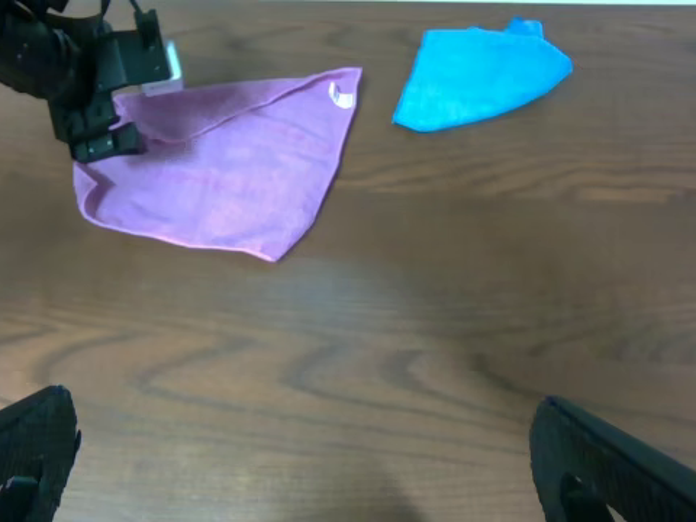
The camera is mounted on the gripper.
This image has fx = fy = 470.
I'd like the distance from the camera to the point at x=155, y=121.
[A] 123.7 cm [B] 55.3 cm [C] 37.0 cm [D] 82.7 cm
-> B
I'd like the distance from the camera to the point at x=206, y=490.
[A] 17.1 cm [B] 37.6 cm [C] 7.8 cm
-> B
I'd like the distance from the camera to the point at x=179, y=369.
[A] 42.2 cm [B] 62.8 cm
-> A
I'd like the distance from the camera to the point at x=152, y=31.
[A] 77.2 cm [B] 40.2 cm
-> B
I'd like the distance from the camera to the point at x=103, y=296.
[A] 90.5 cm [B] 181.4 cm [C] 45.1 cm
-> C
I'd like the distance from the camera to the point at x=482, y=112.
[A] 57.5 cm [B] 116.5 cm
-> A
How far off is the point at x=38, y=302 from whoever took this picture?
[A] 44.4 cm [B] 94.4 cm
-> A
